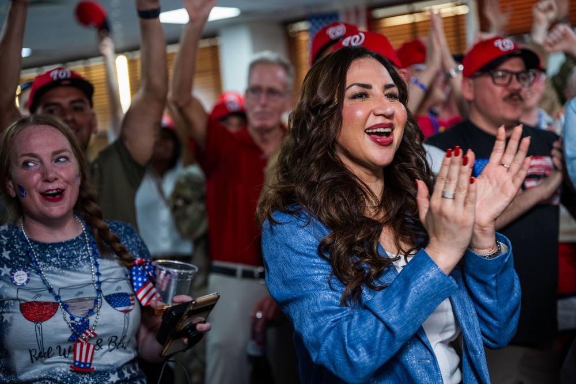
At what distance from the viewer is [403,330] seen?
1.19 meters

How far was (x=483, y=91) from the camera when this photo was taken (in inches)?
99.2

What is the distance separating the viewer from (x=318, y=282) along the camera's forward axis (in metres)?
1.31

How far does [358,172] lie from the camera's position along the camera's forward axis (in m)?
1.54

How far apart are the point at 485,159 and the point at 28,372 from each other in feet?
5.75

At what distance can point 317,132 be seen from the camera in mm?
1520

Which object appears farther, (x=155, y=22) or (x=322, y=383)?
(x=155, y=22)

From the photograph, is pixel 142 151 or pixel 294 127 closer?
pixel 294 127

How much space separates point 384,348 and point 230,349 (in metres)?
1.85

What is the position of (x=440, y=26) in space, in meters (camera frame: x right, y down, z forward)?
(0.84, -0.92, 3.29)

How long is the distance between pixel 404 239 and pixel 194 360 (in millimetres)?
2505

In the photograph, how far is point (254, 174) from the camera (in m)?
2.96

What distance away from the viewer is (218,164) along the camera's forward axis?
302 cm

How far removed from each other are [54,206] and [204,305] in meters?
0.56

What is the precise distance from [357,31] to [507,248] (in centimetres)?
123

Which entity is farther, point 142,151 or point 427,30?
point 427,30

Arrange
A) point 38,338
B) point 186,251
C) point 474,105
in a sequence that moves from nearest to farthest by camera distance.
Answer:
point 38,338
point 474,105
point 186,251

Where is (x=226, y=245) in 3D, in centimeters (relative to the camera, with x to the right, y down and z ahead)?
(-31, 26, 294)

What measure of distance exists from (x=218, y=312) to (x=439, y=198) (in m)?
1.97

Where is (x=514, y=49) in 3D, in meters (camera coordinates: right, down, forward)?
(0.97, -0.61, 2.55)

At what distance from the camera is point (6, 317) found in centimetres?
172

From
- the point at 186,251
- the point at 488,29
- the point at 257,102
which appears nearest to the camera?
the point at 257,102

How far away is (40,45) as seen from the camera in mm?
8859
